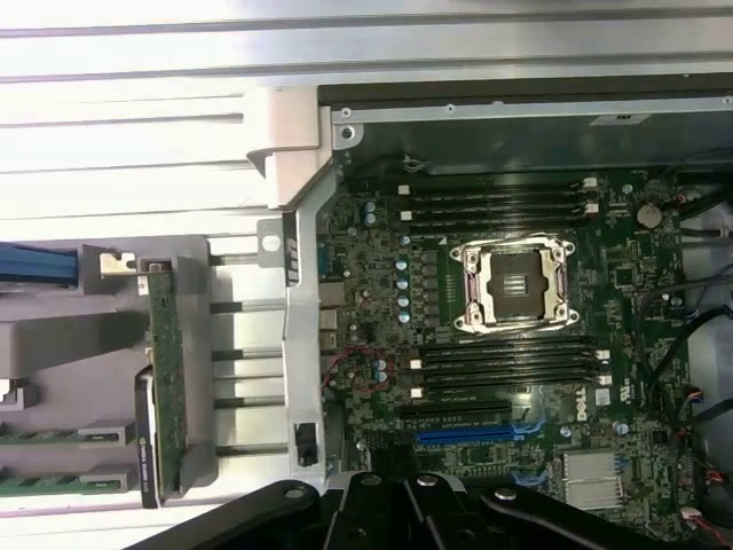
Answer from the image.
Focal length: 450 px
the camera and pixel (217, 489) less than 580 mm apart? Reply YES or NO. YES
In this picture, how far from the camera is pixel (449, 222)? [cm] 36.1 cm, roughly.
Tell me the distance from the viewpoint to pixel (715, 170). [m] It's 0.369 m away.
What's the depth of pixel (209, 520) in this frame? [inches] About 3.4 in from the camera.
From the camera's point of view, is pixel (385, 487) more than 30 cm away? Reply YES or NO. NO
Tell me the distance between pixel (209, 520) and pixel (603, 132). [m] About 0.268 m, straight-line.
